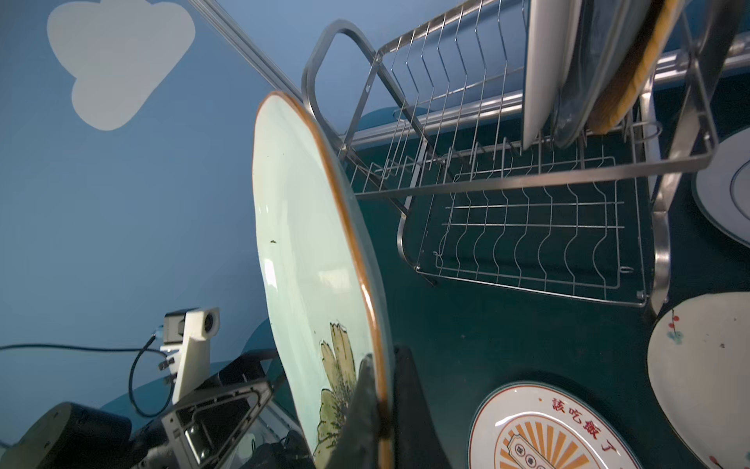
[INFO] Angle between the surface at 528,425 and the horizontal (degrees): 3
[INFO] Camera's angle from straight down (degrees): 45
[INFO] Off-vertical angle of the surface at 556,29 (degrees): 8
